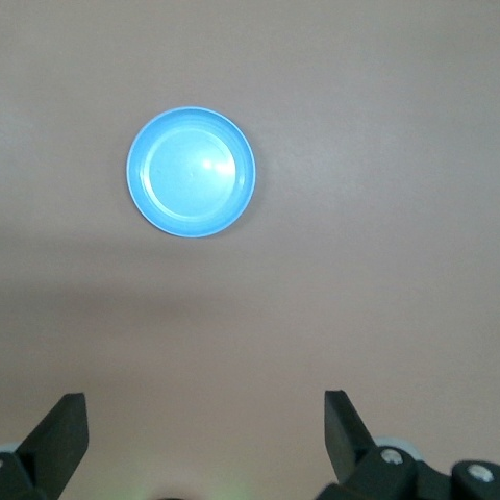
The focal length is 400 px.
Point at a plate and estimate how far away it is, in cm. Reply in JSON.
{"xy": [190, 164], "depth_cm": 63.2}
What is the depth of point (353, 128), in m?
0.64
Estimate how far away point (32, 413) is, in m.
0.69
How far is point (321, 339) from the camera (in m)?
0.68
